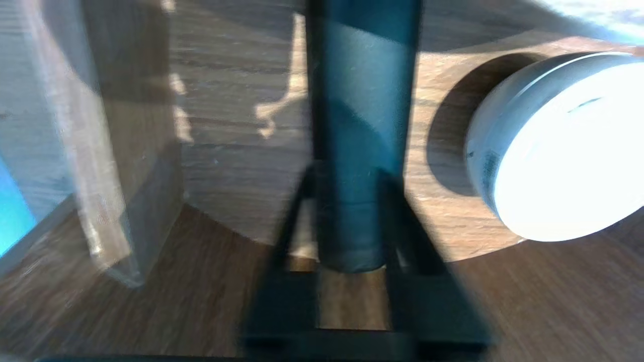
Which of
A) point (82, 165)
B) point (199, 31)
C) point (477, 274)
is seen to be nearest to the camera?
point (82, 165)

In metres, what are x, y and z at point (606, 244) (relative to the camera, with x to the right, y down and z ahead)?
(0.172, 0.036, 0.196)

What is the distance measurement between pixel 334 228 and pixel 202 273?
6.5 cm

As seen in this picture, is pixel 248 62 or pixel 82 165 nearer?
pixel 82 165

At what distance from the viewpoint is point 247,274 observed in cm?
17.1

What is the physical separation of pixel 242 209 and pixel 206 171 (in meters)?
0.030

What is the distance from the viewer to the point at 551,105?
0.365 ft

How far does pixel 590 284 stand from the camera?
7.05 inches

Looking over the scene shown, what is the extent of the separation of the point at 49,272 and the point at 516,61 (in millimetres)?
213

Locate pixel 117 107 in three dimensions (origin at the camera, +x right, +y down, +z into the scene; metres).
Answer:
(-0.065, -0.025, 0.104)

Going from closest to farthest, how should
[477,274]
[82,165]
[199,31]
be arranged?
[82,165] < [199,31] < [477,274]

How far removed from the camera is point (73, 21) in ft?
0.275

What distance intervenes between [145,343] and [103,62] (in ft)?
0.302

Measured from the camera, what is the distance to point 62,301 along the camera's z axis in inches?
4.07

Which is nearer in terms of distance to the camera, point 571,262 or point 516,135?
point 516,135

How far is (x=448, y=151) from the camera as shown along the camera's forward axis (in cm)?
17.9

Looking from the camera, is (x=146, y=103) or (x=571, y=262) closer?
(x=146, y=103)

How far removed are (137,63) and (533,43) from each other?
176 mm

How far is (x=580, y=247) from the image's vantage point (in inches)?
7.84

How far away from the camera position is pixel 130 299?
120 mm

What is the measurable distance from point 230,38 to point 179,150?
0.200 feet

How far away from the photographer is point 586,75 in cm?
10.8

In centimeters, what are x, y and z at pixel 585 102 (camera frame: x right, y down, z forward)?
(9.0, -2.8, 11.0)
